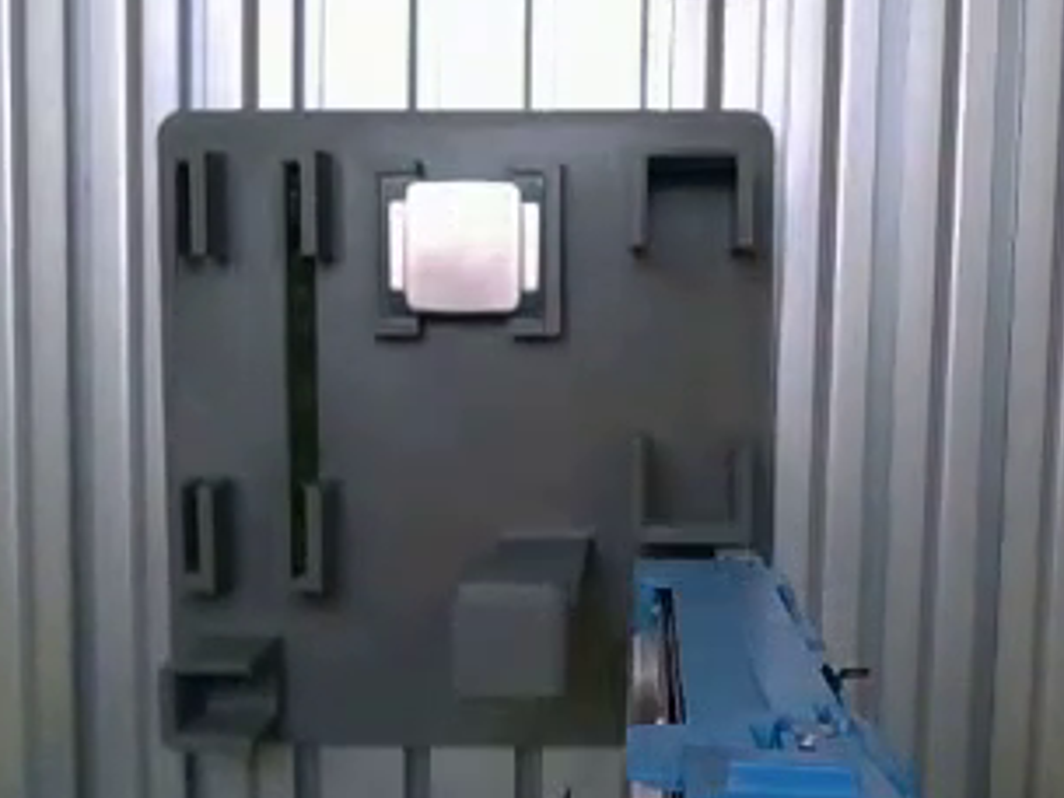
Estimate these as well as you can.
> teleop here, will the fixture plate fit between the pads at 40 centimetres open? Yes or no?
yes
> Estimate the distance from the camera to the chip. I need it in centimetres.
44.6 centimetres
> Not the pixel distance, the real one: how far is the chip located at (x=463, y=246) from the disk located at (x=768, y=796)? I need it in centimetres.
35.9 centimetres
> From the camera, how far is the fixture plate? I need it in centimetres.
46.8 centimetres
